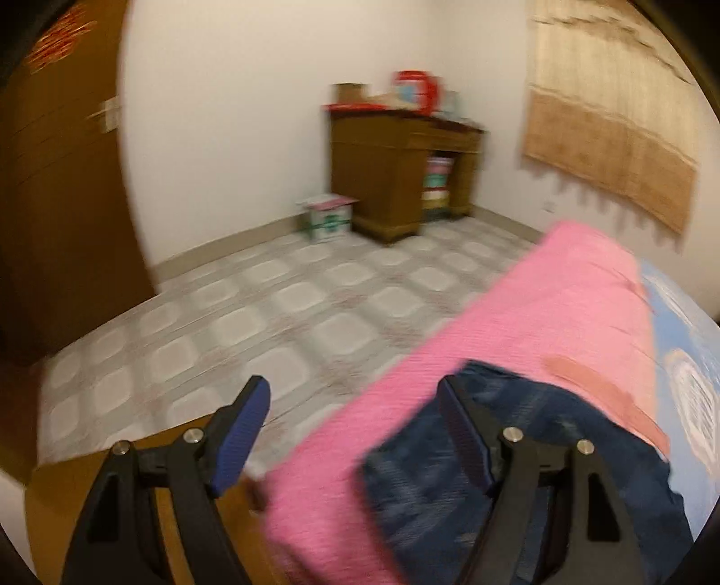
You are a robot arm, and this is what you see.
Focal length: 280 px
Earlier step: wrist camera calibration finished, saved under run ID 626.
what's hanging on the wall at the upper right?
It's a tan and beige curtain.
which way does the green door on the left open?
The door on the left is brown, not green, and it looks shut, so I can't tell which way it opens.
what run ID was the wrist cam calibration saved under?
It was saved under run ID 626.
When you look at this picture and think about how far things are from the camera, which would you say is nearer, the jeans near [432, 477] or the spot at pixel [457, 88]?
The jeans near [432, 477].
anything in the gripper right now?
nothing, it's empty
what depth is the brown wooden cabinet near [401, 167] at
1.348m.
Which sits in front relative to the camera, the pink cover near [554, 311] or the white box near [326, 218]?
The pink cover.
